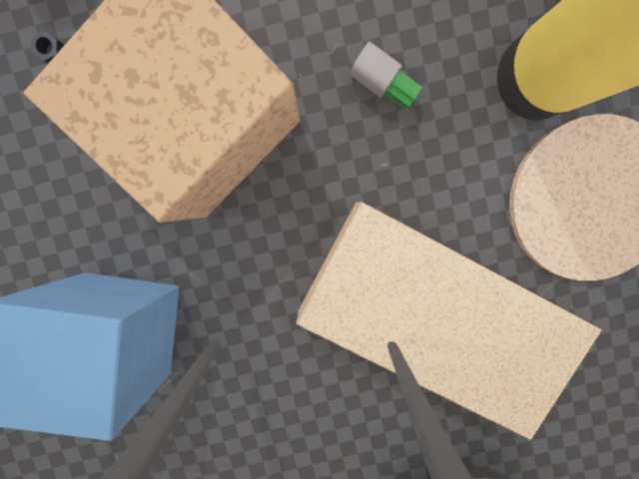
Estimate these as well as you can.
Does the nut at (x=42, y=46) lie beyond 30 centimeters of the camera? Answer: no
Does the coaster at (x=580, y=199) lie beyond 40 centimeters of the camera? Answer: no
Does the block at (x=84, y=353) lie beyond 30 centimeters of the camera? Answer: no
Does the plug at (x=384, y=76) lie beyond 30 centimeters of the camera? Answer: no
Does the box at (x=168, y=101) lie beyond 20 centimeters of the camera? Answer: no
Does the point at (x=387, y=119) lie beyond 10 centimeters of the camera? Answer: yes
